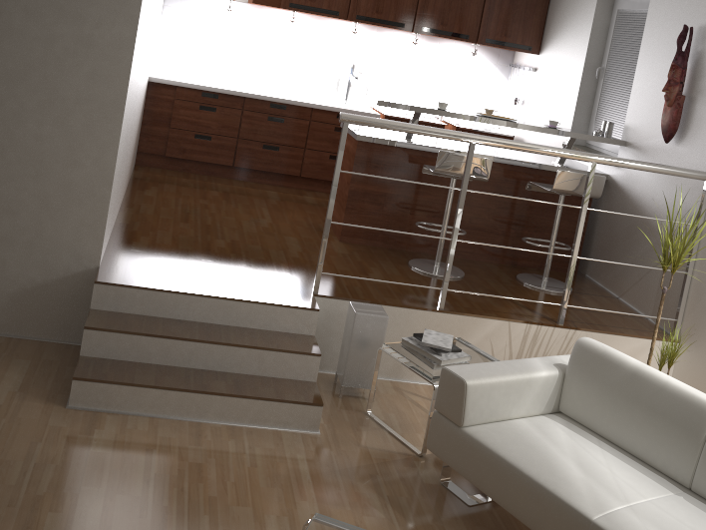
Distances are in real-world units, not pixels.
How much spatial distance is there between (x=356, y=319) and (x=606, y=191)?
270cm

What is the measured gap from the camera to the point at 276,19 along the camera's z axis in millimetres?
8065

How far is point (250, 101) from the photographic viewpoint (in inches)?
301

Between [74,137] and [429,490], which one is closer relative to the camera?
[429,490]

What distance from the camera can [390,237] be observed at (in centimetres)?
644

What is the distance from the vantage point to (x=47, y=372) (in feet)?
14.9

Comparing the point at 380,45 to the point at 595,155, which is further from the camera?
the point at 380,45

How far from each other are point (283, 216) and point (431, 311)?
196 centimetres

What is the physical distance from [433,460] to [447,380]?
0.64 m

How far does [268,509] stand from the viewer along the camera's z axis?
3.79 meters

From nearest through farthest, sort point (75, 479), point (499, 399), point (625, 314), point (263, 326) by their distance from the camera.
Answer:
point (75, 479)
point (499, 399)
point (263, 326)
point (625, 314)

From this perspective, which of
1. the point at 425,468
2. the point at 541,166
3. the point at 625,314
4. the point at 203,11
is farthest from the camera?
the point at 203,11

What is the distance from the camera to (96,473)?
377 centimetres

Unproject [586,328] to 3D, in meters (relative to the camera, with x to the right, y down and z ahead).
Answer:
(1.40, 0.37, 5.48)

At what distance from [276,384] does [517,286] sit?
2.19m

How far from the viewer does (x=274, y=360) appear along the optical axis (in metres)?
4.63

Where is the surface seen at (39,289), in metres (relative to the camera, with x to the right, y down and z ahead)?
(-1.71, 0.14, 4.81)

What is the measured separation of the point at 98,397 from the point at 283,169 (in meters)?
3.94

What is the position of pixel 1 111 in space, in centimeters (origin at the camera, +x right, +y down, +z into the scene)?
(-186, -80, 449)

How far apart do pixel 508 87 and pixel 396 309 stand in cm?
409

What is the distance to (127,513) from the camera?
11.7 ft

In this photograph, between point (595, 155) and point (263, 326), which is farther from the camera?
point (595, 155)

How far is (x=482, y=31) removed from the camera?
7826mm
